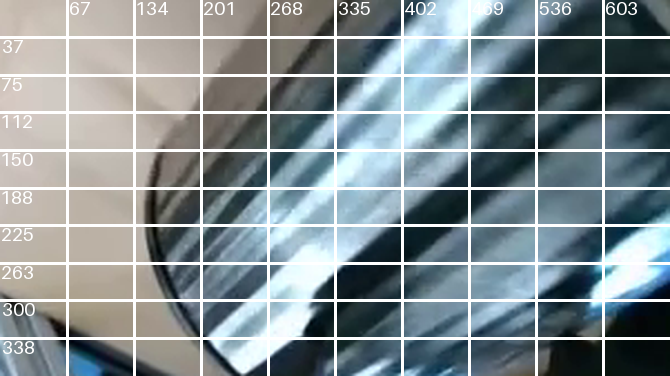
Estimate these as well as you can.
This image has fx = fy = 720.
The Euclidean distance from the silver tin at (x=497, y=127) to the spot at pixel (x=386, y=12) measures 18mm.
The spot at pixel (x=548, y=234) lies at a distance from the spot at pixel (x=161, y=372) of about 163mm.
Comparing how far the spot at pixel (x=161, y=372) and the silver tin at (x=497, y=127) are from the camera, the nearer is the silver tin at (x=497, y=127).
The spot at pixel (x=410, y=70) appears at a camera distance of 84mm.
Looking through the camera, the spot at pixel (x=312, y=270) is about 103mm away.
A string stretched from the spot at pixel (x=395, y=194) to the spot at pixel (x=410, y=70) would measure 16mm.
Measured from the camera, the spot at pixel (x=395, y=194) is 92mm away.
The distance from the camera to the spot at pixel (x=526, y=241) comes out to 90mm.
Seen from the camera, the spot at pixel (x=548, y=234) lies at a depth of 88mm.
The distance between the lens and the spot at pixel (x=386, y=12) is 85mm.
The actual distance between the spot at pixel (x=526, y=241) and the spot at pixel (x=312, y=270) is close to 30mm.
